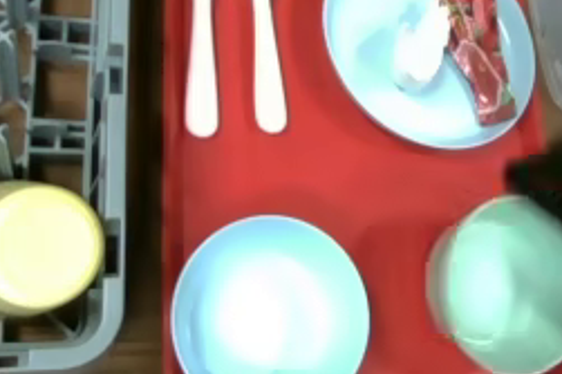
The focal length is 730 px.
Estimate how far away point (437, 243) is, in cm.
51.7
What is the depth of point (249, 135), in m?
0.501
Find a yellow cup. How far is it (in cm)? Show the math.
Location: (23, 245)
Edge pixels: (21, 179), (21, 316)
Size in pixels = 316 - 179 = 137 px
True size ≈ 6.2 cm
Depth = focal length · true size / size in pixels = 730 · 6.2 / 137 = 33.0 cm
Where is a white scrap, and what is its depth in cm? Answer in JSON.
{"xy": [410, 50], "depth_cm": 55.8}
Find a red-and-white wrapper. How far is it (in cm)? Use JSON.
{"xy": [480, 43], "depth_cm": 58.4}
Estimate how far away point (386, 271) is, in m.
0.506
